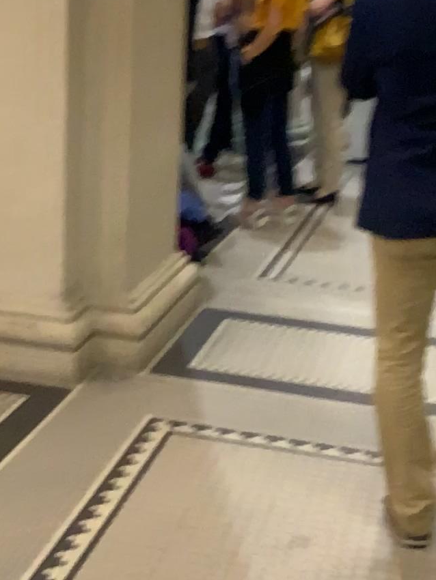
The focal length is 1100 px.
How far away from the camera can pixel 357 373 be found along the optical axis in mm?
4043

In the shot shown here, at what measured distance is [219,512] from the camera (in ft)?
10.0

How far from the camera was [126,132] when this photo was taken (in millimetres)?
3872

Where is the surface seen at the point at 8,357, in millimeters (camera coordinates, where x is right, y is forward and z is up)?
(-725, 3865, -235)

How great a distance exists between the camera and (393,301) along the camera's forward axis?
2.77m

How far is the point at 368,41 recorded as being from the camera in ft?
8.70

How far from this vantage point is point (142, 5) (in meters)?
3.78

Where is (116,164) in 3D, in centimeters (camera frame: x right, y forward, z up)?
(-36, 387, 45)

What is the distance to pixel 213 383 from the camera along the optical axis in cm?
390

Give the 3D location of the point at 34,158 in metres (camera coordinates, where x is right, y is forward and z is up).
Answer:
(-0.63, 3.76, 0.45)

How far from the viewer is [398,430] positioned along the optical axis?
2835mm

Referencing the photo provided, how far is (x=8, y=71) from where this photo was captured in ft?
12.1
